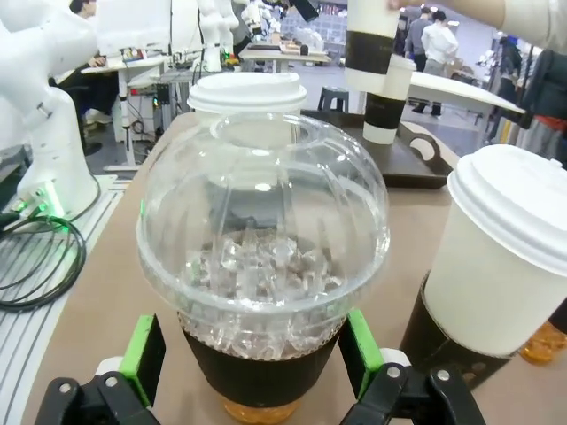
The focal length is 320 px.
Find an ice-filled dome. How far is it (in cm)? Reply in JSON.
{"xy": [262, 230], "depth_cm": 7.6}
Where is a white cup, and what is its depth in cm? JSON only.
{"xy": [497, 282], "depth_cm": 10.9}
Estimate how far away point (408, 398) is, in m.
0.081
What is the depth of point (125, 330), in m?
0.227
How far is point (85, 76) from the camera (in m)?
2.070
